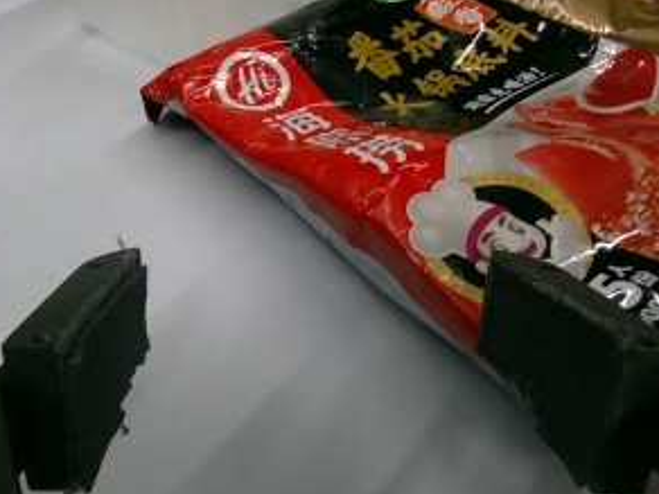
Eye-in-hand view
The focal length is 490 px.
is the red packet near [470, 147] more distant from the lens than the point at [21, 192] Nope
